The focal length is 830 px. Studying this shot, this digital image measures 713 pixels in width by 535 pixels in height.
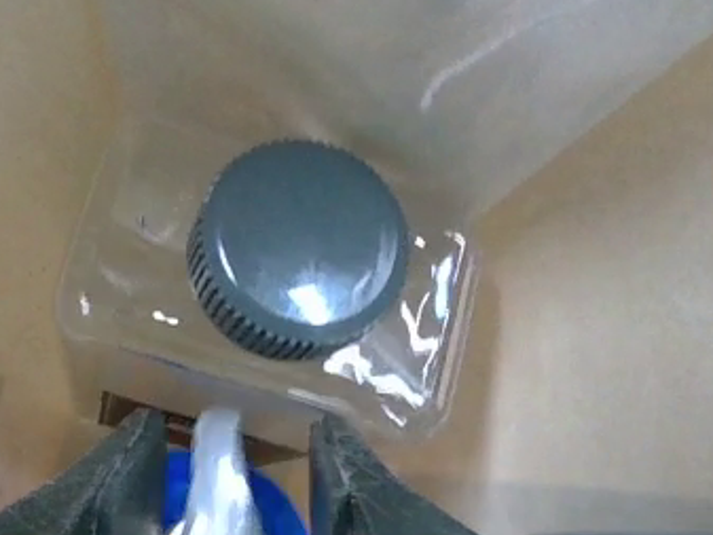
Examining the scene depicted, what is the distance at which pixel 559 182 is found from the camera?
6.38 inches

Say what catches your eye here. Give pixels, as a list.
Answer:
- dark cap (295,256)

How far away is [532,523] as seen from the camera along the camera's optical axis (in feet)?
0.56

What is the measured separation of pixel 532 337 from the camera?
175 millimetres

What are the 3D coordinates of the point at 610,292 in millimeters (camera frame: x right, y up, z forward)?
(45, -5, 153)

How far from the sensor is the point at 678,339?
13.9cm

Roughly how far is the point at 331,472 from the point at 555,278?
0.07 m

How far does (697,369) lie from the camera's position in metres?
0.14

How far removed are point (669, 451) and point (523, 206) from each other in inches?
2.23

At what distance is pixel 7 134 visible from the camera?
149 millimetres

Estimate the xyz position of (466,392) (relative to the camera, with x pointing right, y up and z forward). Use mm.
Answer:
(25, -29, 197)

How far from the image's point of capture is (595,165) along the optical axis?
15.4cm

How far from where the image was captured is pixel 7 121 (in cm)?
14.6

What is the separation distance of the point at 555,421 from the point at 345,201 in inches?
2.73
